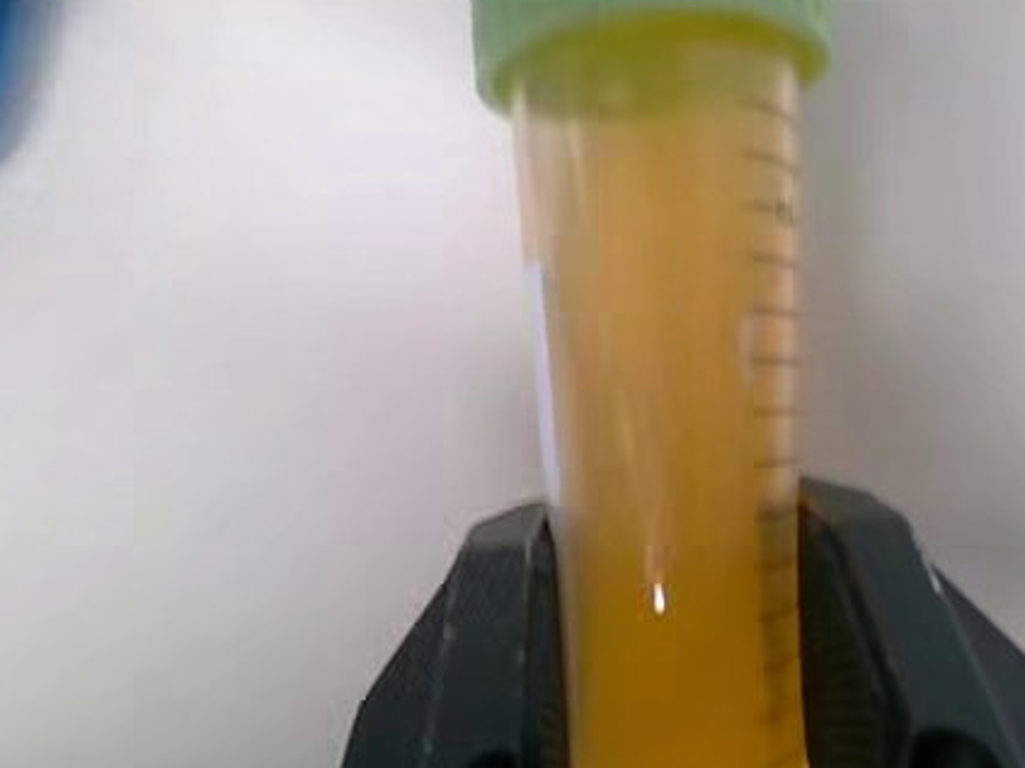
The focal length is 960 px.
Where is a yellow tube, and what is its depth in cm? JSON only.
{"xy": [655, 124], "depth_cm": 8.0}
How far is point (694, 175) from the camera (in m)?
0.081
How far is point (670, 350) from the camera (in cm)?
8.3
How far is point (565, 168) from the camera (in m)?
0.084
